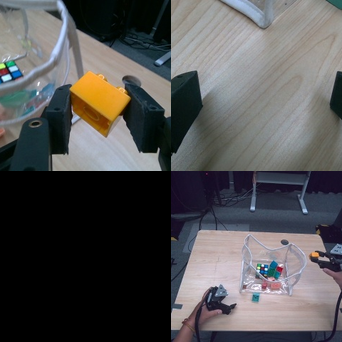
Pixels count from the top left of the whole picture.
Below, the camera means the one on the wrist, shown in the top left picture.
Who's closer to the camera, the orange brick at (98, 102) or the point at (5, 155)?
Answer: the point at (5, 155)
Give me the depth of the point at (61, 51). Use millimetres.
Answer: approximately 123 mm
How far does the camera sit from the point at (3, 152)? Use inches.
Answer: approximately 2.4 in
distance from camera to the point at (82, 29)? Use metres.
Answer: approximately 1.767 m
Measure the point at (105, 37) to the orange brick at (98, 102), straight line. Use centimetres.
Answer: approximately 177.8 cm
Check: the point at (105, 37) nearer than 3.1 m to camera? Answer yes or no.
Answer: yes
